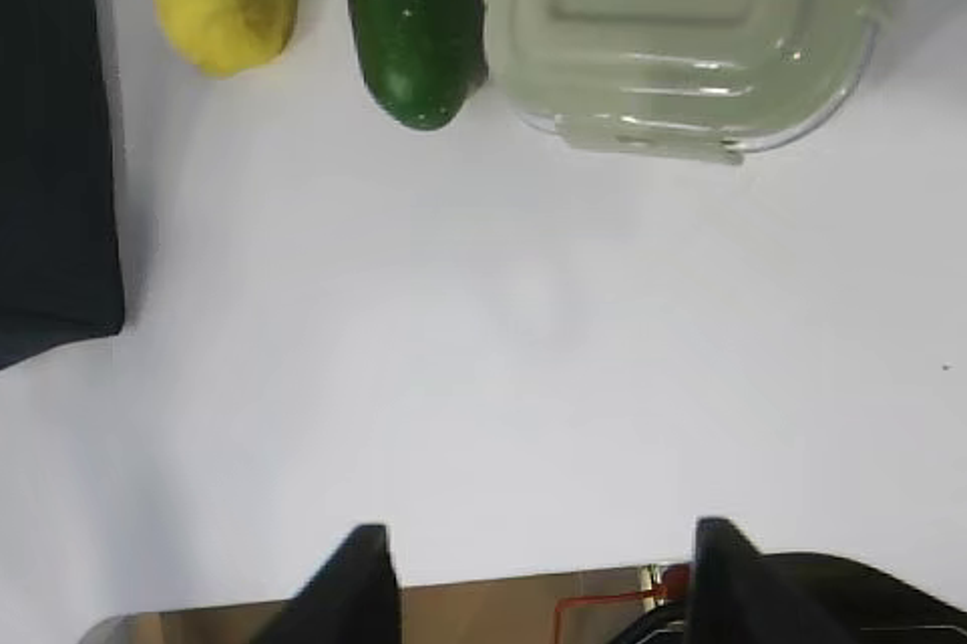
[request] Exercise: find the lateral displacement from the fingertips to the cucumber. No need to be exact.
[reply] Left 3 cm
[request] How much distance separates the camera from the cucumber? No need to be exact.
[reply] 30 cm
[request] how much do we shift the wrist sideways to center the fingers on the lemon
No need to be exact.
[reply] Left 10 cm
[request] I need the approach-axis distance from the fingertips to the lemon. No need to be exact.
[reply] 28 cm
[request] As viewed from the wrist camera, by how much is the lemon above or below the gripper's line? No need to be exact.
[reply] Up 5 cm
